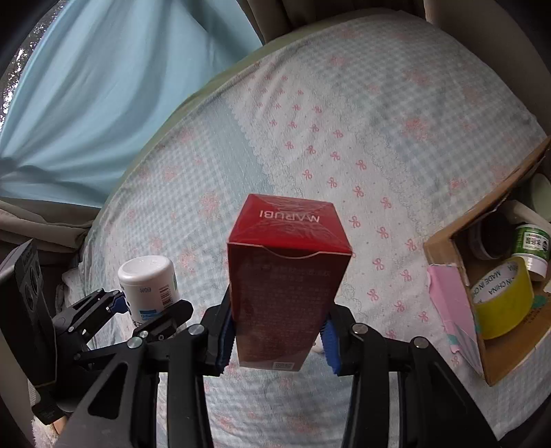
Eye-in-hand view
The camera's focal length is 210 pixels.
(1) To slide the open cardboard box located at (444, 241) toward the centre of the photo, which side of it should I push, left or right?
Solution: Right.
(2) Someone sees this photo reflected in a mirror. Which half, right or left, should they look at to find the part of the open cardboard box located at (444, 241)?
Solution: Left.
